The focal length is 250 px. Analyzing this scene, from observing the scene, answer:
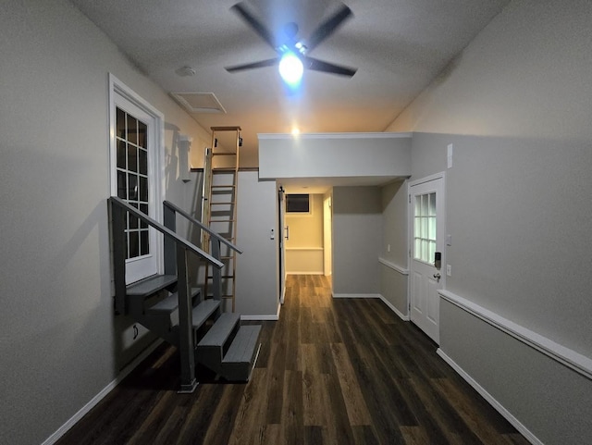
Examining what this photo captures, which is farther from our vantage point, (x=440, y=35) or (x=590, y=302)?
(x=440, y=35)

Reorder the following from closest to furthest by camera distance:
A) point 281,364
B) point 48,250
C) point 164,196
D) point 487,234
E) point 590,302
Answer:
point 590,302 → point 48,250 → point 487,234 → point 281,364 → point 164,196

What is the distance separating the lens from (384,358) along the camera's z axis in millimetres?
2600

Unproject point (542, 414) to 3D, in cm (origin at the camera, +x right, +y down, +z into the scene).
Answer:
(151, 117, 152)

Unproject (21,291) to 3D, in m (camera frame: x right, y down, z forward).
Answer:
(-1.58, 0.40, 1.43)

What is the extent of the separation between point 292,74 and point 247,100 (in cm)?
148

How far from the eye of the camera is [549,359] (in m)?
1.47

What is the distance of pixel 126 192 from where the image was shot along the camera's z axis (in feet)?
8.16

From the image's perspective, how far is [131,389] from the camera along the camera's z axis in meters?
2.13

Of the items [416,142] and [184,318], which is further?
[416,142]

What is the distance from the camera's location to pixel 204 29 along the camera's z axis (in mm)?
2070

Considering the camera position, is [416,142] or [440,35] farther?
[416,142]

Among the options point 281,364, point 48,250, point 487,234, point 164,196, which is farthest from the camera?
point 164,196

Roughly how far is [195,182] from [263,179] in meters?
1.02

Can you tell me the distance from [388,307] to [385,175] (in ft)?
7.17

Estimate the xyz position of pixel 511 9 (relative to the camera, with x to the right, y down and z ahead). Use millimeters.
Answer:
(1539, -1515, 1761)

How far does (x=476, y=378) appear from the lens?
2.09 m

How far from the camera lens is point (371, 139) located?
138 inches

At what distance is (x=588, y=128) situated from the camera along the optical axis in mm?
1312

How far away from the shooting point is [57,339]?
1630mm

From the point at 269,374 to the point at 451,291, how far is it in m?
1.99

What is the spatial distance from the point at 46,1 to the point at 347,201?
4.13 metres

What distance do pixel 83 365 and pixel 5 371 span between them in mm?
551
